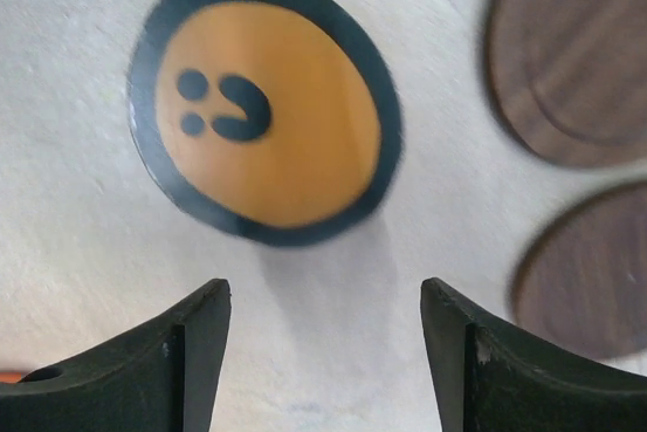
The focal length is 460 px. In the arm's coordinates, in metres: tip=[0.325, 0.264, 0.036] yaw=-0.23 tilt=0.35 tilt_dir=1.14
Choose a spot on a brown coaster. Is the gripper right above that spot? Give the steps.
Brown coaster: pixel (592, 45)
Spot straight below the gripper: (320, 245)
Offset right in the picture: about 0.080 m
Offset up in the picture: about 0.070 m
Picture right, in the arm's axes = (cos(yaw), sin(yaw)) = (cos(-0.23), sin(-0.23)) = (0.974, -0.228)
Picture up, in the arm's axes = (-sin(yaw), cos(yaw)) = (0.228, 0.974)
Move = offset right * picture right + offset up * picture up = 0.080 * (0.974, -0.228) + 0.070 * (0.228, 0.974) = (0.094, 0.050) m
Target = tip + move = (0.325, 0.264) + (0.094, 0.050) = (0.419, 0.314) m
Distance to move = sqrt(0.094^2 + 0.050^2) = 0.106 m
Lined up (within 0.02 m)? 0.106 >= 0.02, so no
